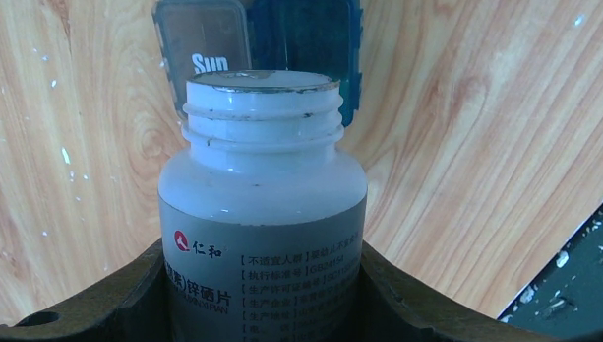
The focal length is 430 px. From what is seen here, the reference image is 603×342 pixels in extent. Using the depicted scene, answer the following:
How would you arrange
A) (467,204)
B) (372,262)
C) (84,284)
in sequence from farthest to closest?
(84,284), (467,204), (372,262)

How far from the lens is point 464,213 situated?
0.541ft

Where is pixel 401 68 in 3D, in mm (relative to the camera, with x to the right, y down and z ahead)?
(31, -32, 137)

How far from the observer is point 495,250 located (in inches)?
6.77

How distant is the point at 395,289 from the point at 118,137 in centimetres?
13.7

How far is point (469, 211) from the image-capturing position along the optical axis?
0.536 feet

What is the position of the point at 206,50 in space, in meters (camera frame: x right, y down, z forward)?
(-0.028, -0.034, 0.122)

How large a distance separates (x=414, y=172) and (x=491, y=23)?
5.6 centimetres

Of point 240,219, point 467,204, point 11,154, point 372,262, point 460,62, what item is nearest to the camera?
point 240,219

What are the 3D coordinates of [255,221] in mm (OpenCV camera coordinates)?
(-9, 10, 83)

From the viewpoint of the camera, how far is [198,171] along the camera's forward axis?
89 millimetres

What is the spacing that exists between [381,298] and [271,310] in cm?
2.4

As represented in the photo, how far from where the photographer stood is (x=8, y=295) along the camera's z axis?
290mm

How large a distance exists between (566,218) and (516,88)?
5.6 centimetres

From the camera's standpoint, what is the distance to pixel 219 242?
85 mm

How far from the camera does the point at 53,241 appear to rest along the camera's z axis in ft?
0.774

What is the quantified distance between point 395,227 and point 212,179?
108mm

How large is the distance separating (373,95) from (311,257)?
74 millimetres

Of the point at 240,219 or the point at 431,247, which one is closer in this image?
the point at 240,219

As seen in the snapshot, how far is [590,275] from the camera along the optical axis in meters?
0.170

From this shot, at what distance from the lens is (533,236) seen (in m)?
0.164

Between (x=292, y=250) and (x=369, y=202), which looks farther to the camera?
(x=369, y=202)

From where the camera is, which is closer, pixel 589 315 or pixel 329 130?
pixel 329 130
